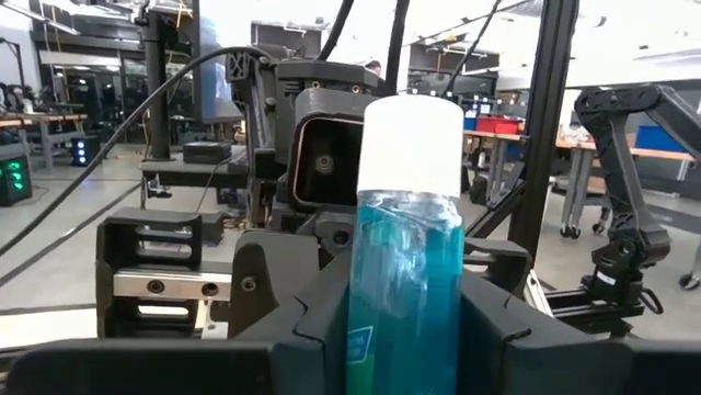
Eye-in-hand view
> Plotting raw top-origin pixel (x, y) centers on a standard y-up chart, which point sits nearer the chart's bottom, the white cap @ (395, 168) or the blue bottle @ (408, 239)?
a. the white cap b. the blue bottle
a. the white cap
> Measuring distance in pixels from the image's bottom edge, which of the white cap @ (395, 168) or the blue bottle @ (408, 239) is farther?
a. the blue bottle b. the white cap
b. the white cap
